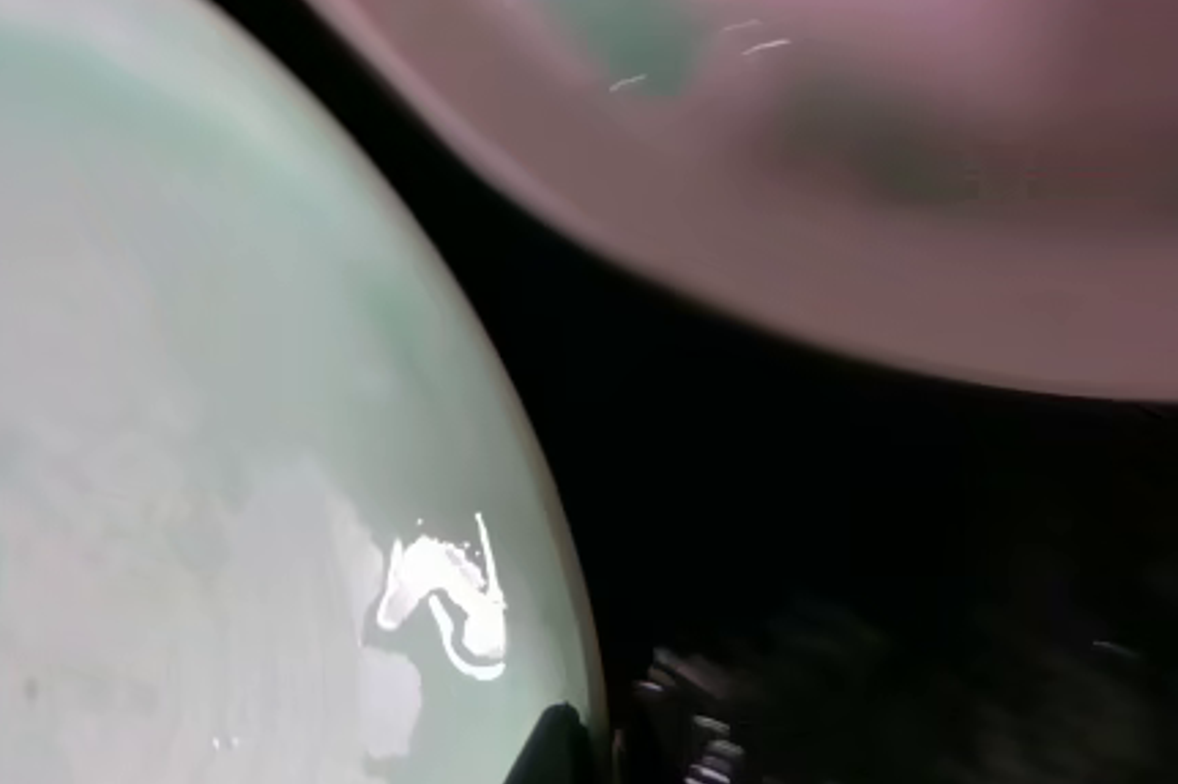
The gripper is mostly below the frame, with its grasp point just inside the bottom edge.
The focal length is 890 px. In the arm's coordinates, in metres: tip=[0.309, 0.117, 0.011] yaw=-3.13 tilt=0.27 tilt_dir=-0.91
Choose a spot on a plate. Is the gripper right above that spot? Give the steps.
Plate: at (154, 629)
Spot straight below the gripper: (606, 684)
Gap right in the image ≈ -0.068 m
Gap up in the image ≈ 0.001 m
Image right, in the arm's axes = (cos(yaw), sin(yaw)) = (cos(-3.13), sin(-3.13)) = (-1.000, -0.012)
Image up, in the arm's axes = (-sin(yaw), cos(yaw)) = (0.012, -1.000)
Move = gap right × image right + gap up × image up = -0.068 × (-1.000, -0.012) + 0.001 × (0.012, -1.000) = (0.068, 0.000) m
New position = tip + move = (0.309, 0.117) + (0.068, 0.000) = (0.377, 0.117) m
Distance to move = √(0.068² + 0.000²) = 0.068 m
Lined up (within 0.02 m)? 0.068 ≥ 0.02, so no
